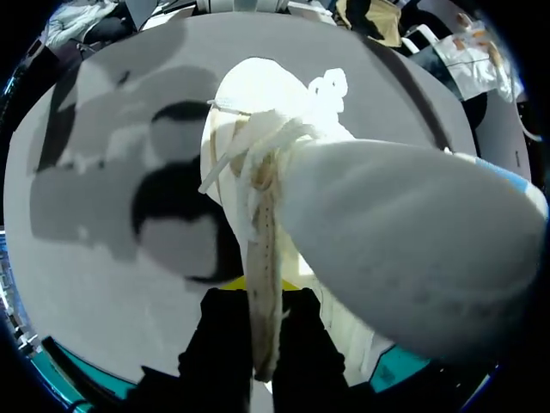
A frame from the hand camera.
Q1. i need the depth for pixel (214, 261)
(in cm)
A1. Approx. 15.8cm.

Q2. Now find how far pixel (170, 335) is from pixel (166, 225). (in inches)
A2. Approx. 5.1in.

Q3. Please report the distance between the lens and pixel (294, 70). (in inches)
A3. Approx. 6.8in.

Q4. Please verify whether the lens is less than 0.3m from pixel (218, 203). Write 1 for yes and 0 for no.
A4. 1

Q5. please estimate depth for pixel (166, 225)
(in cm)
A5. Approx. 15.1cm.

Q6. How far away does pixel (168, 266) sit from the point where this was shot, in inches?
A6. Approx. 5.9in.

